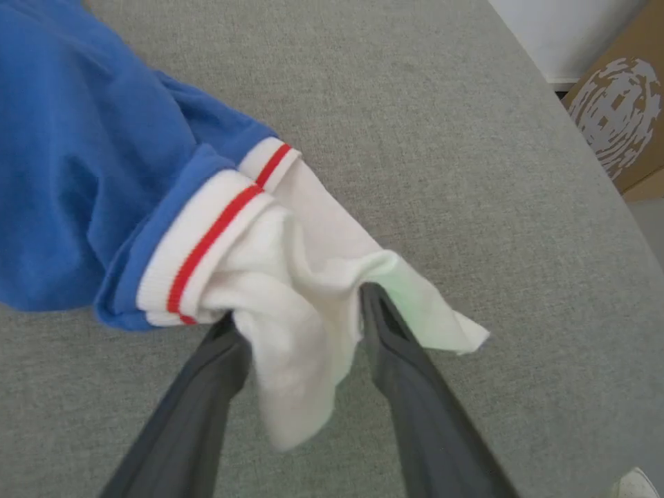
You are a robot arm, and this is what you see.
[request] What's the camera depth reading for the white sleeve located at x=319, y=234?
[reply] About 145 millimetres
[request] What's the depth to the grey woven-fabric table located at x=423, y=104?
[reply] About 218 millimetres
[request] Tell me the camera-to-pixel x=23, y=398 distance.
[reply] About 120 millimetres
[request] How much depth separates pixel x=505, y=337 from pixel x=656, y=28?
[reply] About 379 millimetres
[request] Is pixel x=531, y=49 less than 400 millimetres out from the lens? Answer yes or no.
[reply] No
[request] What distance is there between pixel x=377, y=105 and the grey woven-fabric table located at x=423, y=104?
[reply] About 32 millimetres
